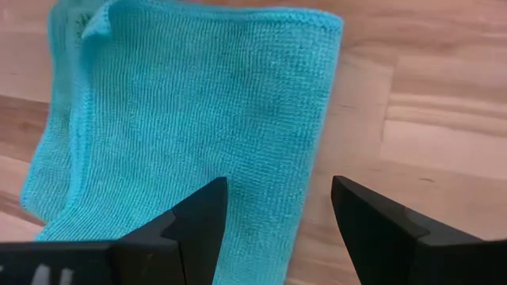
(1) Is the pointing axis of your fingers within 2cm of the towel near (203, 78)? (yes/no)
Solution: no
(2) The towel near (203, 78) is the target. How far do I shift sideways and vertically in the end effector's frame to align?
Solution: 3.8cm left and 4.1cm up
